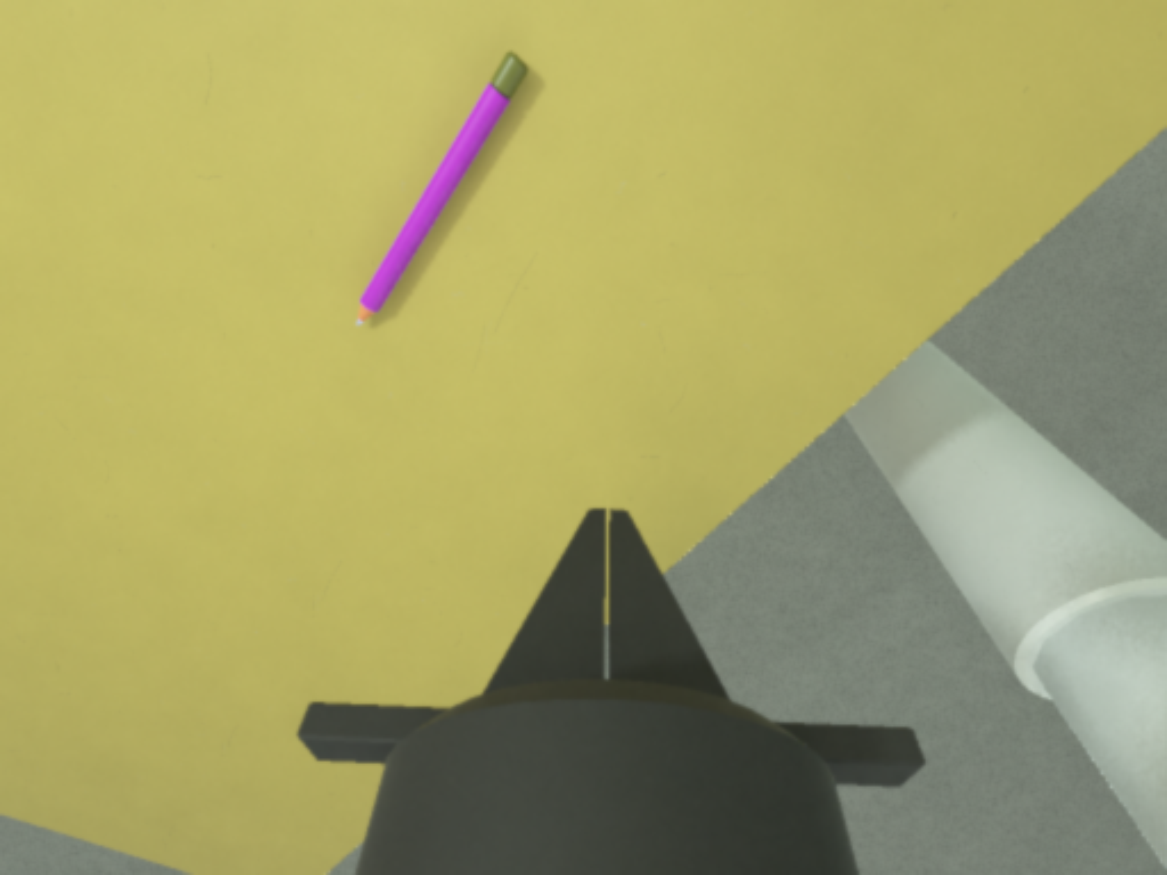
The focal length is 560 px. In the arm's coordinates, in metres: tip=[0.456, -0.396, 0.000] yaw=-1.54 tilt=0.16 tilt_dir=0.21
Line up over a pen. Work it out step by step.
Pen: pixel (445, 181)
Where the gripper would land: (615, 350)
Gap right in the picture ≈ -0.058 m
Gap up in the picture ≈ 0.061 m
Picture right, in the arm's axes = (cos(yaw), sin(yaw)) = (cos(-1.54), sin(-1.54)) = (0.031, -1.000)
Picture up, in the arm's axes = (-sin(yaw), cos(yaw)) = (1.000, 0.031)
Move = gap right × picture right + gap up × picture up = -0.058 × (0.031, -1.000) + 0.061 × (1.000, 0.031) = (0.059, 0.060) m
New position = tip + move = (0.456, -0.396) + (0.059, 0.060) = (0.515, -0.336) m
Distance to move = √(0.059² + 0.060²) = 0.084 m
Lined up already (within 0.02 m)? 0.084 ≥ 0.02, so no
